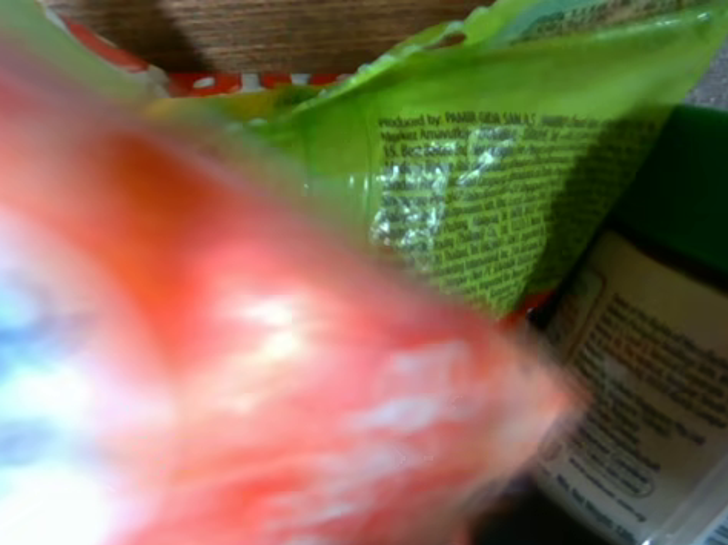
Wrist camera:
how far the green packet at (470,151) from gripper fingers 63 millimeters
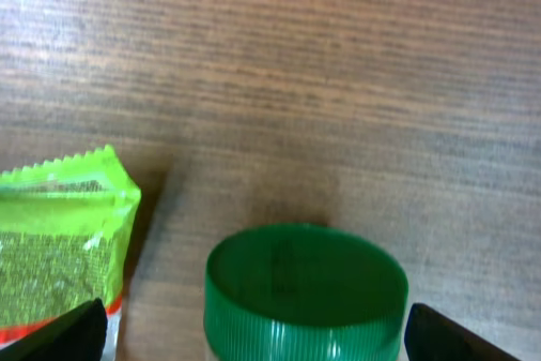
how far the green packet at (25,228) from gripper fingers 80 millimeters
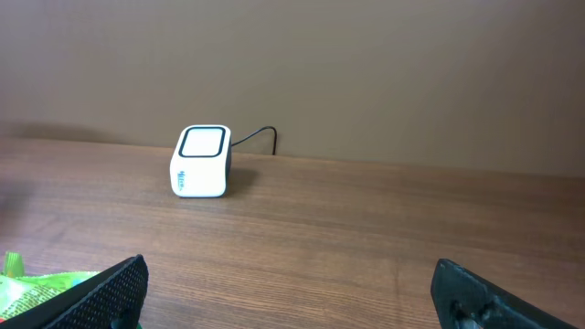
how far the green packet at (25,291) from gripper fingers 302 millimeters
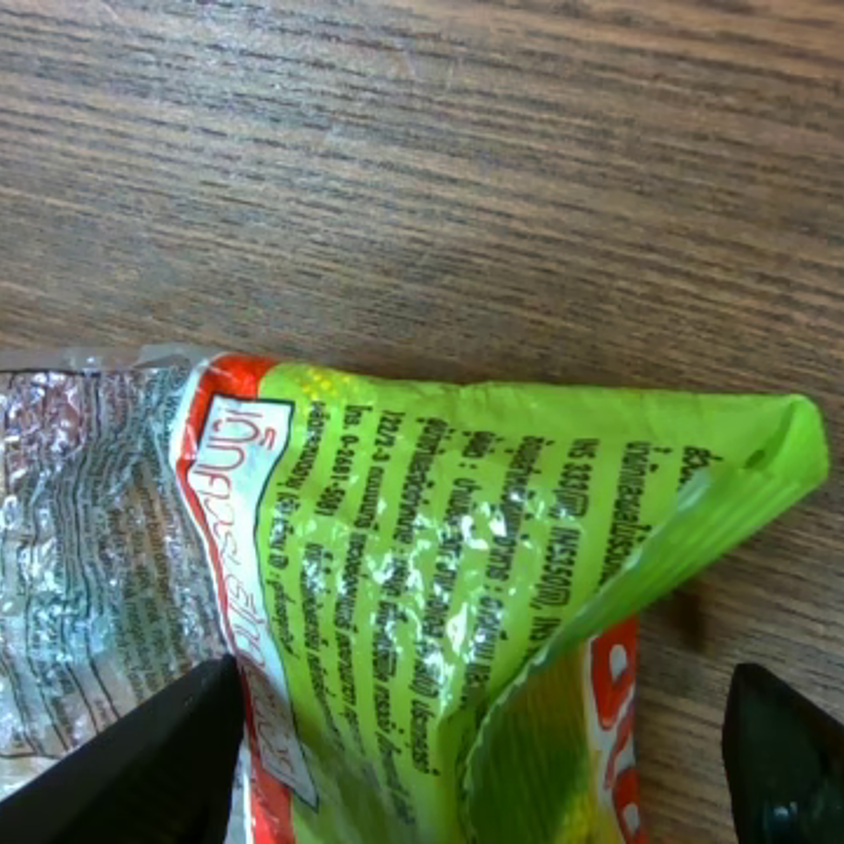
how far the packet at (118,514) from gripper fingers 51 millimeters
